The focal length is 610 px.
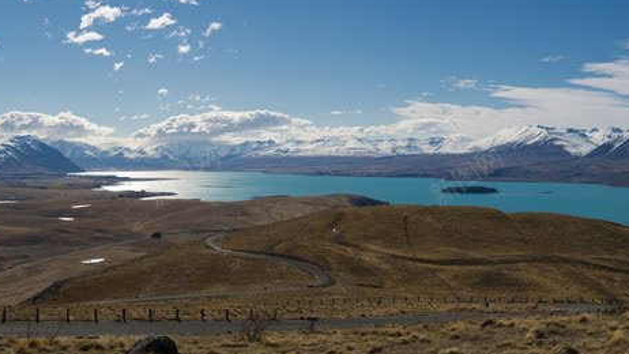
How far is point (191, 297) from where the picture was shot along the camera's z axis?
224ft

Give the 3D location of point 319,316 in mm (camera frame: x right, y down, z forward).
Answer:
(383, 10323, 45272)

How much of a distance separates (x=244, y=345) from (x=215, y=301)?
3190 cm

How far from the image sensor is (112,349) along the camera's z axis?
87.0ft

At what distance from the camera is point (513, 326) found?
30.1 metres

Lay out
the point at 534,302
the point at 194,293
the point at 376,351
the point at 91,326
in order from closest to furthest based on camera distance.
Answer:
1. the point at 376,351
2. the point at 91,326
3. the point at 534,302
4. the point at 194,293

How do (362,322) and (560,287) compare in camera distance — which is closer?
(362,322)

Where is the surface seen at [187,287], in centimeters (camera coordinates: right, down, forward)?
(-1614, 1418, 7926)

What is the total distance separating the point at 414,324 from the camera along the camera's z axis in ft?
125

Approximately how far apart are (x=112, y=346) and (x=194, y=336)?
6110 mm

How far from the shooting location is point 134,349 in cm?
2375

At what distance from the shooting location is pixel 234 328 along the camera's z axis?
37079mm

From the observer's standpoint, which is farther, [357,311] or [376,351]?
[357,311]

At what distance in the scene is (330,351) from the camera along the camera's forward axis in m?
25.7

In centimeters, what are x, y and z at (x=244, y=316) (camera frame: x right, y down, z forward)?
(-500, 1006, 4446)

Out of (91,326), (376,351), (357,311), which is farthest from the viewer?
(357,311)

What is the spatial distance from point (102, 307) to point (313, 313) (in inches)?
773

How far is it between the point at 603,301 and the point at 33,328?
55.5 metres

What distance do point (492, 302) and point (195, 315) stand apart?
30.0m

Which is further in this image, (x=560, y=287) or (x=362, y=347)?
(x=560, y=287)

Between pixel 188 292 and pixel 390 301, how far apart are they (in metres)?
28.3

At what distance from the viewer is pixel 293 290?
7034cm

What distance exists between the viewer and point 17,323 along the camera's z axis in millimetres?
40159
